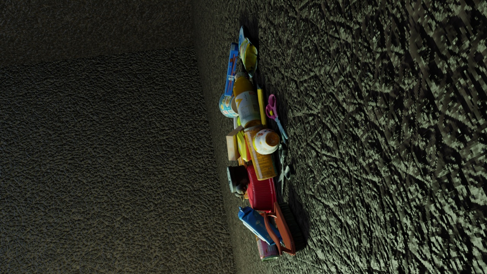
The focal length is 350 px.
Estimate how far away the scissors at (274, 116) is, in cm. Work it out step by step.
Edge pixels: (270, 94), (285, 142)
Actual span across the view ≈ 12.2 cm
Apparent span = √((285 − 270)² + (142 − 94)²) = 50 px
Depth = focal length × actual span / apparent span = 350 × 12.2 / 50 = 85.4 cm
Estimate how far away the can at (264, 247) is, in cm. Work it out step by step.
Edge pixels: (256, 236), (262, 261)
Actual span across the view ≈ 8.4 cm
Apparent span = √((262 − 256)² + (261 − 236)²) = 26 px
Depth = focal length × actual span / apparent span = 350 × 8.4 / 26 = 113.1 cm
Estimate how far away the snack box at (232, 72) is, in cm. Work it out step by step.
Edge pixels: (235, 43), (227, 95)
Actual span across the view ≈ 17.5 cm
Apparent span = √((235 − 227)² + (95 − 43)²) = 53 px
Depth = focal length × actual span / apparent span = 350 × 17.5 / 53 = 115.6 cm
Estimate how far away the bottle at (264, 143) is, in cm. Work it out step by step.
Edge pixels: (252, 141), (279, 141)
Actual span across the view ≈ 6.7 cm
Apparent span = 279 − 252 = 27 px
Depth = focal length × actual span / apparent span = 350 × 6.7 / 27 = 86.9 cm
